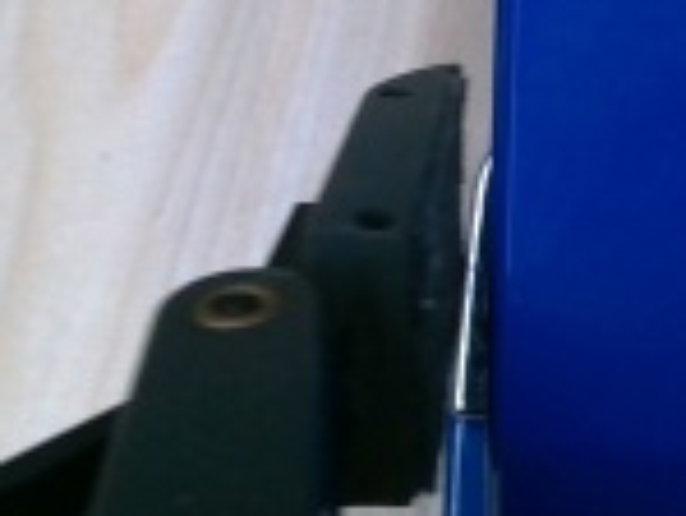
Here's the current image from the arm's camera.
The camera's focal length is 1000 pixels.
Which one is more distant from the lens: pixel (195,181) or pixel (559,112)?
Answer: pixel (195,181)
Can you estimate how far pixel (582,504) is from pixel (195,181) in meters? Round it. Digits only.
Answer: 0.12
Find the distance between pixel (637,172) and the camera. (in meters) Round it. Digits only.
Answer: 0.07
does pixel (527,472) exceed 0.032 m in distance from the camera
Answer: Yep
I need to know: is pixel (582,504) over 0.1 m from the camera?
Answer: Nope
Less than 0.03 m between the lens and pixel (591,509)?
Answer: Nope
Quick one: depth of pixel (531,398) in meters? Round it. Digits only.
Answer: 0.07
